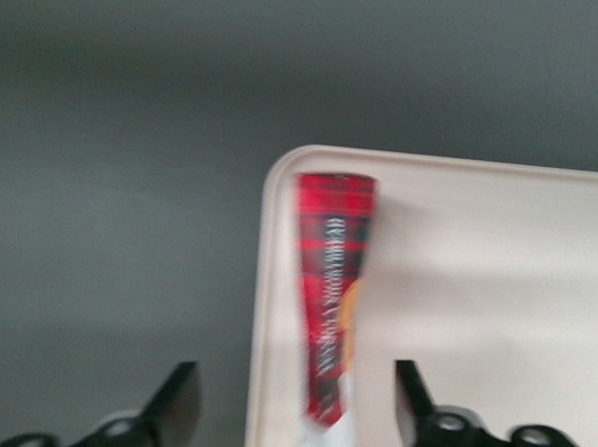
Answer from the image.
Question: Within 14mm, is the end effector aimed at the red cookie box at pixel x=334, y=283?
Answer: no

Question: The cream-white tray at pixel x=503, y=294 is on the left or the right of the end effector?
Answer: right

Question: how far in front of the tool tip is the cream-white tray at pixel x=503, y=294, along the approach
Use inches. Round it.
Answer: 6in

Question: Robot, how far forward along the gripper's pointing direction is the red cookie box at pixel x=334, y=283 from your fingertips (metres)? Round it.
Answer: 0.04m

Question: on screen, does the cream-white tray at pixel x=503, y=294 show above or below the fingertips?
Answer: above

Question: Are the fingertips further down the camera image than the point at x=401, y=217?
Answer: yes

